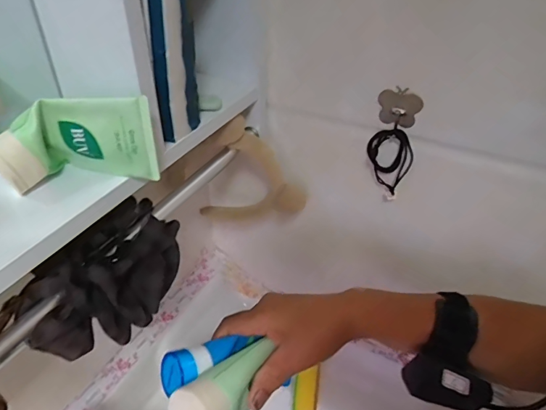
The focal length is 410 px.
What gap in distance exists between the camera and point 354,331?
1.298 ft

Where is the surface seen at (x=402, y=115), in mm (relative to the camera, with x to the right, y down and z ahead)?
(136, -95, 439)

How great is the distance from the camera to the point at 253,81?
18.69 inches

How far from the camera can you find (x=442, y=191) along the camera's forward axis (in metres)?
0.47

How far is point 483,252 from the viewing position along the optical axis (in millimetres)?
501

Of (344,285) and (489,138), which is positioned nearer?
(489,138)

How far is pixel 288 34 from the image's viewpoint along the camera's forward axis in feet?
1.70

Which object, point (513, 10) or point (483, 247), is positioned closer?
point (513, 10)

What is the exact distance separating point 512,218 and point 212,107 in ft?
1.12

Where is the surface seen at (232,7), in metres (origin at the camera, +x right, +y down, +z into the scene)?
(-0.043, -0.209, 0.426)

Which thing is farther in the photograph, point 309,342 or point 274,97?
point 274,97

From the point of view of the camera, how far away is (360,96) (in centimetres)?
50.5

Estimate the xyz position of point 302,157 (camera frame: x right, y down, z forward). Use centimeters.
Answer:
(3.6, -5.9, 51.8)

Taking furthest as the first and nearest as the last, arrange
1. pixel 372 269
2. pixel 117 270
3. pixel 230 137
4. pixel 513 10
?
1. pixel 372 269
2. pixel 230 137
3. pixel 117 270
4. pixel 513 10

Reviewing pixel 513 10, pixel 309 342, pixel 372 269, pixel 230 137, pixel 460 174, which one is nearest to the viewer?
pixel 513 10

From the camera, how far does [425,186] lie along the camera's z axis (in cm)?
47.0

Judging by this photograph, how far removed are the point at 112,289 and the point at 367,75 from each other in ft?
1.14

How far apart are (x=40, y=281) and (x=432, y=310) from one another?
0.34 meters

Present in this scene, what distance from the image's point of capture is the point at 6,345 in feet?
0.93

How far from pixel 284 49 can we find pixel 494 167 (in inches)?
11.49

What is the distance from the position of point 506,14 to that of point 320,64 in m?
0.27

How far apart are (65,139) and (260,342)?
23.1 centimetres

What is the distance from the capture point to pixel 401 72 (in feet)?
1.39
